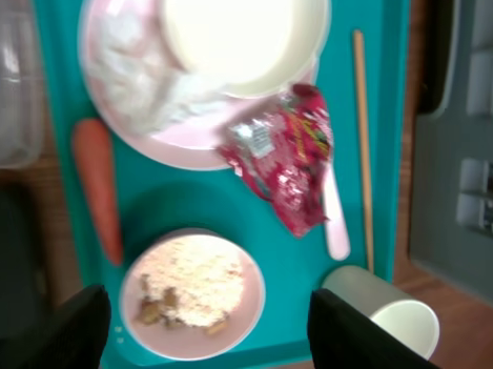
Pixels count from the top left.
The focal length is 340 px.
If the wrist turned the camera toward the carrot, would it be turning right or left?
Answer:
Left.
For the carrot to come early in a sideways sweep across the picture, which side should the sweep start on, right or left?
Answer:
Left.
